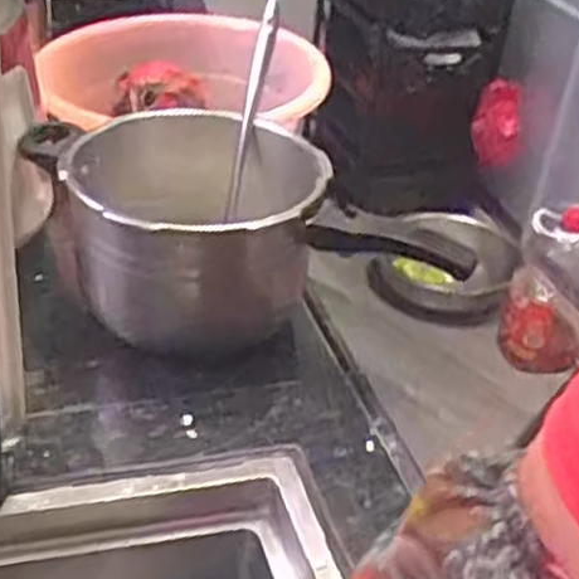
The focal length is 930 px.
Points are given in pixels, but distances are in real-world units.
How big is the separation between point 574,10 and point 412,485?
1.371 meters

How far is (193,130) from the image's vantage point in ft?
2.801

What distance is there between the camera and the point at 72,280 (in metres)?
0.880

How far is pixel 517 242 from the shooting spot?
6.635ft

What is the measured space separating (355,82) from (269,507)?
1.257 metres

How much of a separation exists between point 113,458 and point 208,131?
341 millimetres

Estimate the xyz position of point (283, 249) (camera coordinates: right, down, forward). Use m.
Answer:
(-0.005, -0.030, 0.714)

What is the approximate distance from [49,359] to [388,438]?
0.273 meters

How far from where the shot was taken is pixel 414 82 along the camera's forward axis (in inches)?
73.65

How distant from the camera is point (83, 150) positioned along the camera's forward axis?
75.5 cm

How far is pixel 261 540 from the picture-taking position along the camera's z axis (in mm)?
679

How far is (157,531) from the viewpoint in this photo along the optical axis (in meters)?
0.654

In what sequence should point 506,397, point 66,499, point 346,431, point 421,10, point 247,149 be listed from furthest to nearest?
point 506,397 > point 421,10 > point 247,149 > point 346,431 > point 66,499

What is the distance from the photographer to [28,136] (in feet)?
2.461

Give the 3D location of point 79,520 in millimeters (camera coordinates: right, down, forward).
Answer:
(-146, 161, 633)

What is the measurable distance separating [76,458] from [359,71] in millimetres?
1267

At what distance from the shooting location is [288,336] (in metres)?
0.770

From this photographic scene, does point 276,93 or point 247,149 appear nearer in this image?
point 247,149

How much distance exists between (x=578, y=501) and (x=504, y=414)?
69.01 inches

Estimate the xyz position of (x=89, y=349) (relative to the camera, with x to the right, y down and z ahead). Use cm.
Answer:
(-16.2, 4.8, 74.5)

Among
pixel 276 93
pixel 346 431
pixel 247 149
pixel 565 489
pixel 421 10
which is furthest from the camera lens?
pixel 421 10

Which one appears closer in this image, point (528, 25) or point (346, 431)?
point (346, 431)

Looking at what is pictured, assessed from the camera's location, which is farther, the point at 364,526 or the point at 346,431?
the point at 346,431
